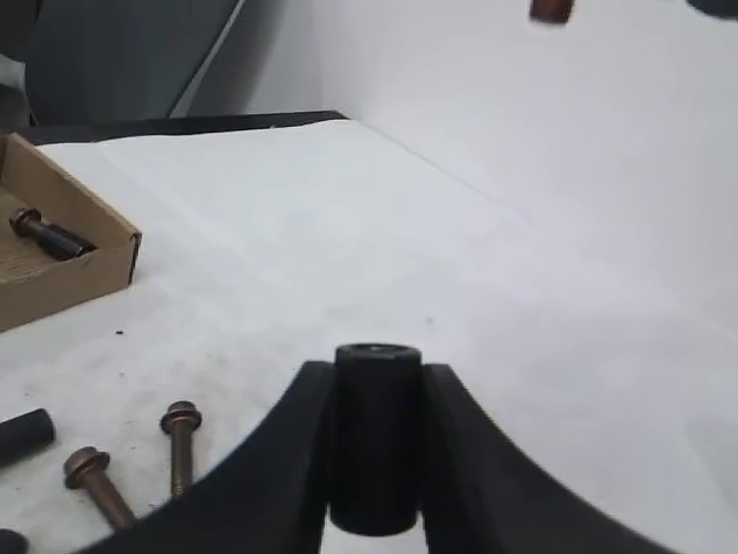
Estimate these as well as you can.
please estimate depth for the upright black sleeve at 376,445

10.4 centimeters

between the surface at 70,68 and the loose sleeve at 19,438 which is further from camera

the surface at 70,68

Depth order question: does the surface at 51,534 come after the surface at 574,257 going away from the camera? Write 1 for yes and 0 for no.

0

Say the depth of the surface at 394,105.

76.7 centimeters

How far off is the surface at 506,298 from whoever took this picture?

50.7 centimeters

